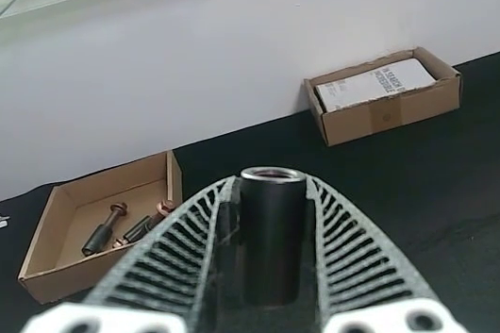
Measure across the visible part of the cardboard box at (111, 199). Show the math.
True span ≈ 20.0 cm
Edge pixels: (22, 285), (161, 152)
Span in the image = √((161 - 22)² + (285 - 152)²) = 192 px
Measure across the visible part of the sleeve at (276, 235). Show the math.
True span ≈ 1.8 cm
Edge pixels: (241, 237), (304, 235)
Span in the image = √((304 - 241)² + (237 - 235)²) = 63 px
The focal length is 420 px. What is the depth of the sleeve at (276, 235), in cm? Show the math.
Distance = focal length × true span / span in the image = 420 × 1.8 / 63 = 12.0 cm
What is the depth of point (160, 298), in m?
0.09
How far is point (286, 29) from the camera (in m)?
0.57
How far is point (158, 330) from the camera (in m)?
0.07
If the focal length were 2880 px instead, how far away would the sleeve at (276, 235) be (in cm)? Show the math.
Distance = focal length × true span / span in the image = 2880 × 1.8 / 63 = 82.3 cm
